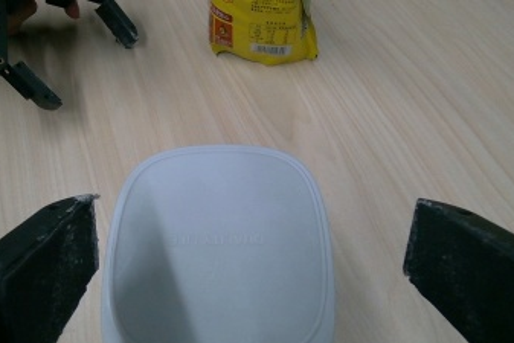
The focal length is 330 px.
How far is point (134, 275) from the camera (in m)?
0.118
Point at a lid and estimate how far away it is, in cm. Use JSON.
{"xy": [218, 296], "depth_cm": 11.3}
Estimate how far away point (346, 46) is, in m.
0.301
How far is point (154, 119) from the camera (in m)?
0.276
